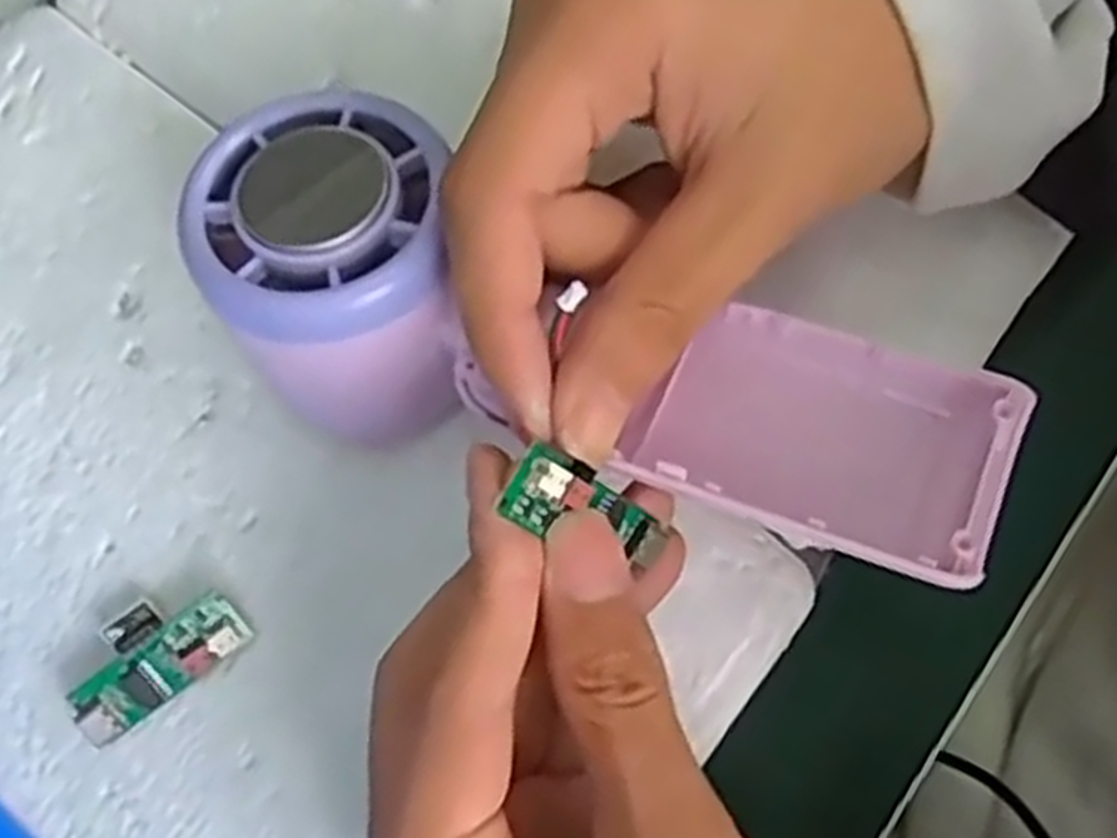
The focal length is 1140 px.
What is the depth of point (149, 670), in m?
0.246
